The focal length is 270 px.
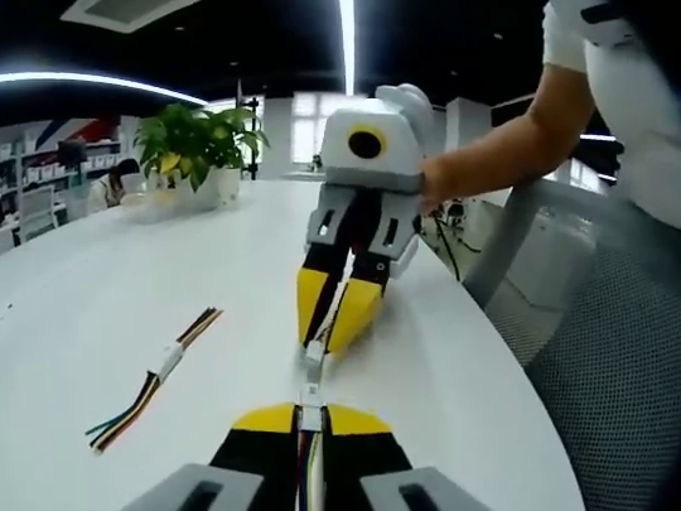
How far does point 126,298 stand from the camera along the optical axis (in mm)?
212

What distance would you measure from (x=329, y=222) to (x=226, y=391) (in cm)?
13.9

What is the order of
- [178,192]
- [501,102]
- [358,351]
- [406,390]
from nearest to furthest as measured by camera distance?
[406,390] < [358,351] < [178,192] < [501,102]

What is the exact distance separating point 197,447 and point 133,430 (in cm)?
4.2

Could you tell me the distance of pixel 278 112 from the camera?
185.00 inches

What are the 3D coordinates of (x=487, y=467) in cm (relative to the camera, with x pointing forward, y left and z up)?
(9.0, -8.2, -10.7)

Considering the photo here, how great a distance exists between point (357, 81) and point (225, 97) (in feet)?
8.909

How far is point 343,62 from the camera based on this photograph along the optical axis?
346.0cm

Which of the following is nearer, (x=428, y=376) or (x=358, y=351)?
(x=428, y=376)

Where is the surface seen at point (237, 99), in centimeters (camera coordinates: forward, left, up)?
(175.2, 77.7, 127.4)

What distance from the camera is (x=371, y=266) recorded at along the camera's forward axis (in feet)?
0.566

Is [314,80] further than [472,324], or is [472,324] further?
[314,80]

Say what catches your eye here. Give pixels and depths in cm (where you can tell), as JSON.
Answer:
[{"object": "spare joined cable", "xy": [154, 377]}, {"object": "white table", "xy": [66, 308]}, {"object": "potted plant", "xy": [198, 144], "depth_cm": 55.6}, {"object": "grey mesh chair", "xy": [621, 384]}]

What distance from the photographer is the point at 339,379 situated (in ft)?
0.512

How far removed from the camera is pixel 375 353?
0.601ft

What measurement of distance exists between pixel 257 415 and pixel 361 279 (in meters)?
0.106

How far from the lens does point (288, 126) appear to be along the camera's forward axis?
15.671 ft

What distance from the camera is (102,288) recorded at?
223 millimetres
